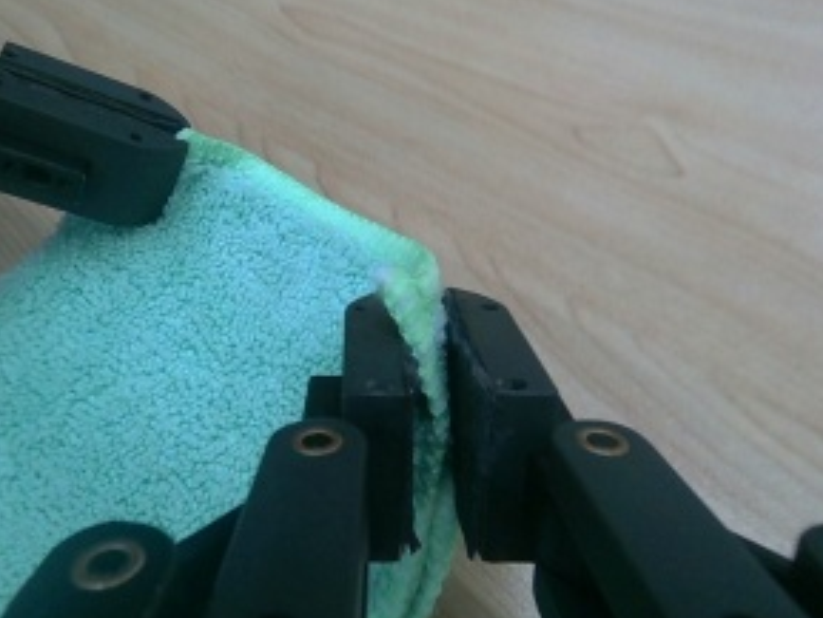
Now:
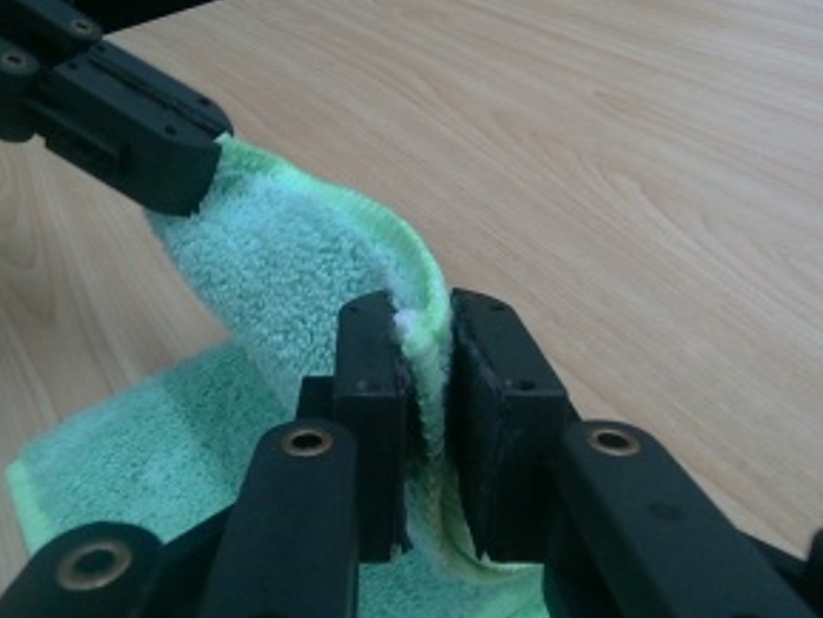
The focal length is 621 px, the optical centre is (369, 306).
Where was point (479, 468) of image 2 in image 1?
on the gripper
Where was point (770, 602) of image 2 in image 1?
on the gripper
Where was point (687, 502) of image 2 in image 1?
on the gripper
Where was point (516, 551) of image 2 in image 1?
on the gripper
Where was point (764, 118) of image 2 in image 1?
[498, 8]
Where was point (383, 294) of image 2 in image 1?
moved
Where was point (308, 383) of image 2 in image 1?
on the gripper
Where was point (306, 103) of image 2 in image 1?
out of view
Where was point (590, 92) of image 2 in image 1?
[275, 7]
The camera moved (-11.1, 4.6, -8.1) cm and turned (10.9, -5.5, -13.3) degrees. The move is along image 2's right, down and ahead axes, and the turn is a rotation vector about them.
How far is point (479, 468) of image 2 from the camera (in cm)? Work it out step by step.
Match in image 1: it moves with the camera, so can't triangulate
Estimated depth ~ 7.9 cm
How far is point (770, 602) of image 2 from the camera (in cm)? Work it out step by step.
Match in image 1: it moves with the camera, so can't triangulate
Estimated depth ~ 4.7 cm
